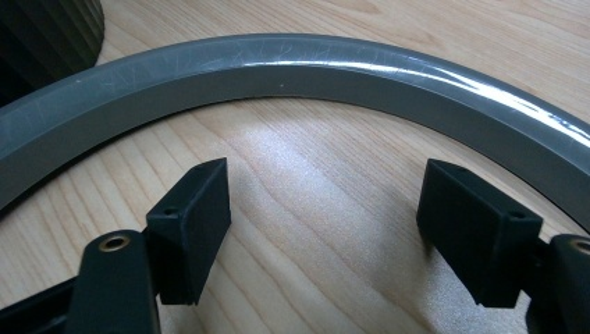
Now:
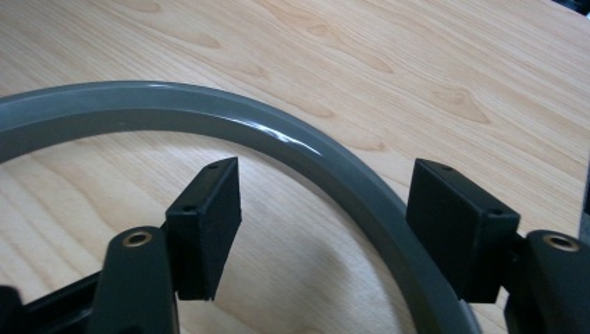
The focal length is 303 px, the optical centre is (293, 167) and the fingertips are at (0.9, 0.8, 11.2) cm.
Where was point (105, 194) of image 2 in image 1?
[269, 163]
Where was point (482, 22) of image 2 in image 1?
out of view
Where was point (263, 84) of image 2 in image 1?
[436, 53]
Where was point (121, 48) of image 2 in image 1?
[275, 13]
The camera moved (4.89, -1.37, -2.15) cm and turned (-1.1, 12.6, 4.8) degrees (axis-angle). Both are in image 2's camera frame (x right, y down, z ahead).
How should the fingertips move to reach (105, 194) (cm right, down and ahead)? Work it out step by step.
In image 1: (269, 163)
Lens distortion: small
With the camera's turn undone = (269, 163) rotated by (1.1, -12.6, -4.8) degrees = (199, 162)
Parallax in x = 199 - 105 = 94 px
Pixels from centre = 199 - 293 = -94 px
Depth = (focal length × move right - pixels from centre × move ahead) / parallax = (303 × 4.89 - (-94) × (-2.15)) / 94 = (1481.67 - 202.1) / 94 = 1279.57 / 94 = 13.6 cm
Right of the camera = (x - centre x) × depth / focal length = (105 - 293) × 13.6 / 303 = -8.4 cm
Down from the camera = (y - centre y) × depth / focal length = (194 - 167) × 13.6 / 303 = 1.2 cm
Offset = (right, down, depth) - fingertips = (-8.4, 1.2, 13.6) - (0.9, 0.8, 11.2) = (-9.3, 0.4, 2.4) cm
Between the fingers? no
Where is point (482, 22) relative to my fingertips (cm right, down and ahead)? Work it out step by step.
In image 1: out of view, so can't triangulate
Depth by eye ≈ 24.1 cm
Right of the camera ≈ 15.2 cm
Down from the camera ≈ -11.6 cm
Offset = (right, down, depth) - fingertips = (15.2, -11.6, 24.1) - (0.9, 0.8, 11.2) = (14.3, -12.4, 12.9) cm
Between the fingers? no
